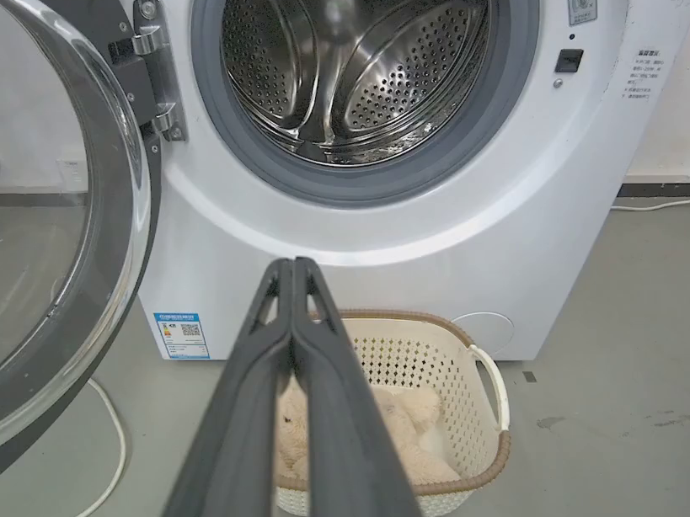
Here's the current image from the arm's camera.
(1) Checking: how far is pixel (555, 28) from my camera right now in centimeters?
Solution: 39.5
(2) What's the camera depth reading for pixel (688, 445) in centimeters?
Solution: 61.9
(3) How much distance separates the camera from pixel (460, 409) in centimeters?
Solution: 56.5
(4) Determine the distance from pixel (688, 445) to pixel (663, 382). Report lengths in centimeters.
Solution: 11.1
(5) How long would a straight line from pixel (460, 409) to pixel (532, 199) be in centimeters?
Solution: 28.5
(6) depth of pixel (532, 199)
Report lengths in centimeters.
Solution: 49.1
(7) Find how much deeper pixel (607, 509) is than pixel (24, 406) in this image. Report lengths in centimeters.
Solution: 30.8
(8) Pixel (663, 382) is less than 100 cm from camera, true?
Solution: yes
